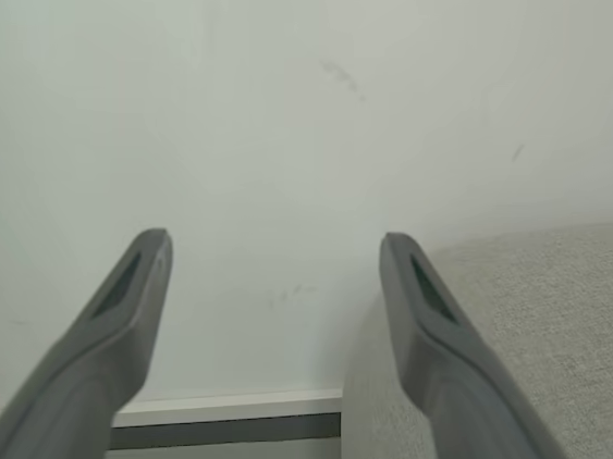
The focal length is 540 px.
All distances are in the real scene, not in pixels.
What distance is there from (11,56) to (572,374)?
18.36 inches

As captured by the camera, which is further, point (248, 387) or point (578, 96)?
point (248, 387)

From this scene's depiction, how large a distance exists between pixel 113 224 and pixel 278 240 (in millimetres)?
161

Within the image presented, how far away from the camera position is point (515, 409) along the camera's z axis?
72 millimetres

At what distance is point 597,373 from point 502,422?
21.8 cm

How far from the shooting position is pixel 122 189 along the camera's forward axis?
49.1 cm

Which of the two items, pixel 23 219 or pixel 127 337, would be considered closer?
pixel 127 337

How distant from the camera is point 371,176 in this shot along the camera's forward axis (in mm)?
502

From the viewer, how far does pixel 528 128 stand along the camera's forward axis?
48.9 cm

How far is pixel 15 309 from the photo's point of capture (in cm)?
54.7

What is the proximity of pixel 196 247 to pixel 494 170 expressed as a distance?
29.8cm

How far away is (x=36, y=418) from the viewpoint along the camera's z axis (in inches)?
2.69

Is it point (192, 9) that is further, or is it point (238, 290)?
point (238, 290)

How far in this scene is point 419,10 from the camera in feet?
1.43

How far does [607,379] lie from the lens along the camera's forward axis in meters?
0.25

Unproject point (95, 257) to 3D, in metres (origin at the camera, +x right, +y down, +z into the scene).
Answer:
(-0.214, 0.028, 0.523)

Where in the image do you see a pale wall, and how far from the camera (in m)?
[242,52], 0.441 m

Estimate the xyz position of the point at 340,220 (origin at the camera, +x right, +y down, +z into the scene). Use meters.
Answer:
(0.031, -0.009, 0.521)
